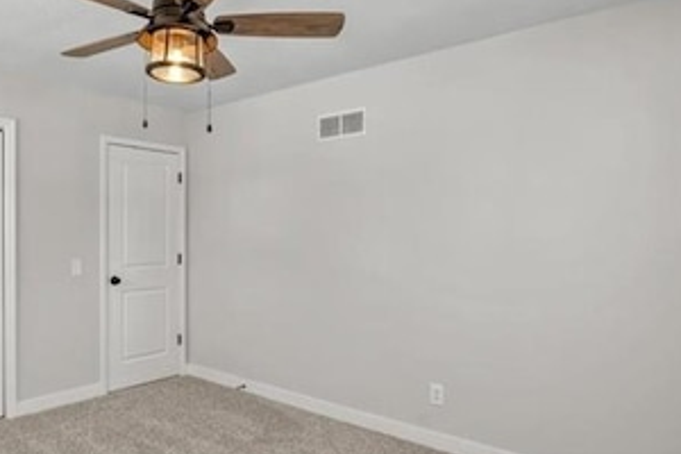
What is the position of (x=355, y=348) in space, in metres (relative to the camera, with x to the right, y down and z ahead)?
(0.05, 0.86, 4.01)

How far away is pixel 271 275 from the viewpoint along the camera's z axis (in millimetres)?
4439

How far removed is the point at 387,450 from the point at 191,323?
2.21 m

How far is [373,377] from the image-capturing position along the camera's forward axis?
3920mm

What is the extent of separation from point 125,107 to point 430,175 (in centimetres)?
251

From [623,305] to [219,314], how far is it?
2963 mm

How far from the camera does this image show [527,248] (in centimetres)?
339

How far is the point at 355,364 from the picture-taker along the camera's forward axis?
4004mm

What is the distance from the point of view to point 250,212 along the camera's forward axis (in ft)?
14.9

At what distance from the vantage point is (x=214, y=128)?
15.5 ft

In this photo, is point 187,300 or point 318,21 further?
point 187,300

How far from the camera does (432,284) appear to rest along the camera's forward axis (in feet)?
12.1

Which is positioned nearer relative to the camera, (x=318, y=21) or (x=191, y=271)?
(x=318, y=21)

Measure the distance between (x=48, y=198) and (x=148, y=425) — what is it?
183cm

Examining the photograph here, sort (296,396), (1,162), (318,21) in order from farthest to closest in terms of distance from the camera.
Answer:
(296,396), (1,162), (318,21)

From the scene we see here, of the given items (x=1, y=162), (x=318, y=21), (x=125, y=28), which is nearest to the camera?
(x=318, y=21)

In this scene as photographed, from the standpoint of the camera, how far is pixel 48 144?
148 inches

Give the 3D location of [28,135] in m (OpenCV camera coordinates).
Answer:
(-2.30, -0.68, 3.63)

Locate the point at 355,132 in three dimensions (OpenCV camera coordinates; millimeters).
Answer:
(50, -669, 4018)

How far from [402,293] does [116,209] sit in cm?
238

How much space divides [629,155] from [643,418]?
129cm

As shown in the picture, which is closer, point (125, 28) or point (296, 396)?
point (125, 28)

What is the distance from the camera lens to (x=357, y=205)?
400cm
